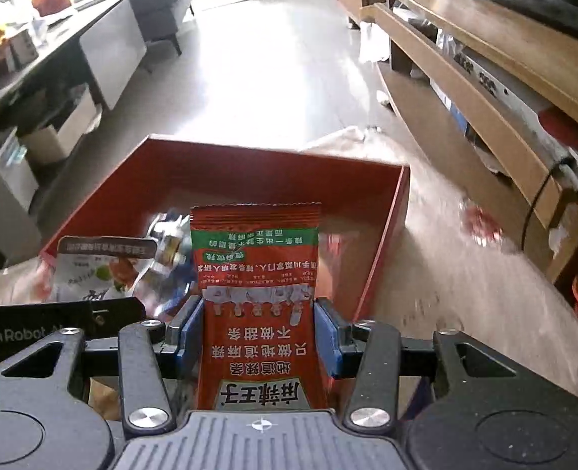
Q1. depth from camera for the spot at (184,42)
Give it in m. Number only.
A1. 1.745

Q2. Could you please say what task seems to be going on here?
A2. Moving a snack packet with a gripper

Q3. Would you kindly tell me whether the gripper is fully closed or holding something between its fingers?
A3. The gripper is partly open, with its fingers on either side of a packet.

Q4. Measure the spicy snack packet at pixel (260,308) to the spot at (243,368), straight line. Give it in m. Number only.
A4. 0.023

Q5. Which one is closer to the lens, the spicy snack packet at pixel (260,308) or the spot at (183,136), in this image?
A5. spicy snack packet at pixel (260,308)

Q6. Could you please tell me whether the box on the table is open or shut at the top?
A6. Open at the top

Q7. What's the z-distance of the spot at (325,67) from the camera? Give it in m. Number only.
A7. 1.237

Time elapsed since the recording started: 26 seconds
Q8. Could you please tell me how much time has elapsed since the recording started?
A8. 26 seconds have elapsed since the recording started.

